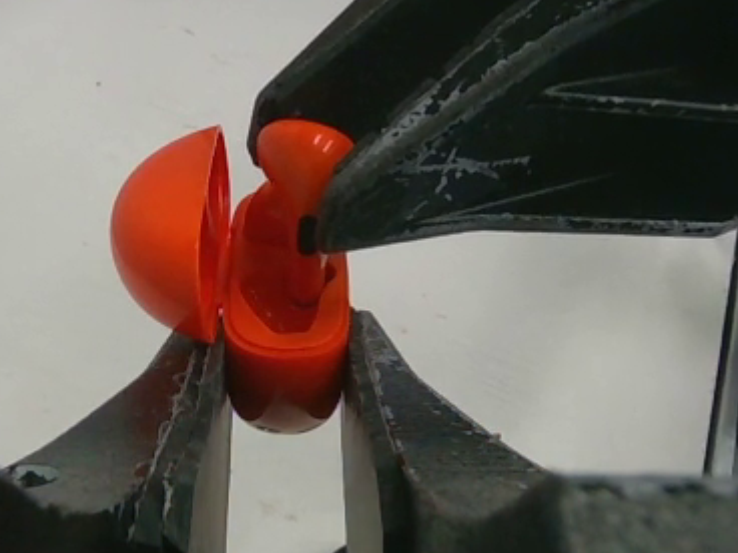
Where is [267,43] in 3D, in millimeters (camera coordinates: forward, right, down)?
(719, -95, -218)

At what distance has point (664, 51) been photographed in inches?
4.51

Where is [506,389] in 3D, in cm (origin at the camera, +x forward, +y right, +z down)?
(48.3, 8.1, 6.7)

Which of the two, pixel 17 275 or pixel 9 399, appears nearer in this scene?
pixel 9 399

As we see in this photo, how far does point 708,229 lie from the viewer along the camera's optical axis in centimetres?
14.2

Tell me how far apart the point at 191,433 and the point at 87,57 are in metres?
0.658

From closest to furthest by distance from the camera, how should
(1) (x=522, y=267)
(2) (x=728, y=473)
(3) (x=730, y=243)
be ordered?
(2) (x=728, y=473) → (1) (x=522, y=267) → (3) (x=730, y=243)

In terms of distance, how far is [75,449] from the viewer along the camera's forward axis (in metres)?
0.080

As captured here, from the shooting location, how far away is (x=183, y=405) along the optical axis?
9.6cm

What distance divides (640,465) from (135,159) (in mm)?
400

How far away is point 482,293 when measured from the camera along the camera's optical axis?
1.756 ft

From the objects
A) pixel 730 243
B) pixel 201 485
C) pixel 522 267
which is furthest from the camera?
pixel 730 243

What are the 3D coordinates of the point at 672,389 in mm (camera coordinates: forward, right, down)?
(503, 184, 68)

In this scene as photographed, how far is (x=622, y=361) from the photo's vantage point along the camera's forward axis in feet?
1.680

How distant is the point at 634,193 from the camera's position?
0.434ft

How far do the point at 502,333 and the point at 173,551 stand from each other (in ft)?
1.503

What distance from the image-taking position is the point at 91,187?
1.813 ft

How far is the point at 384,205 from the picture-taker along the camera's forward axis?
11.3 centimetres

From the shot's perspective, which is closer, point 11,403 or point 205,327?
point 205,327

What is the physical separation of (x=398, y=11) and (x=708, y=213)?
6.4 centimetres

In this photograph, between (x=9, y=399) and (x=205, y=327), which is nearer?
(x=205, y=327)

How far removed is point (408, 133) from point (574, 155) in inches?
1.19
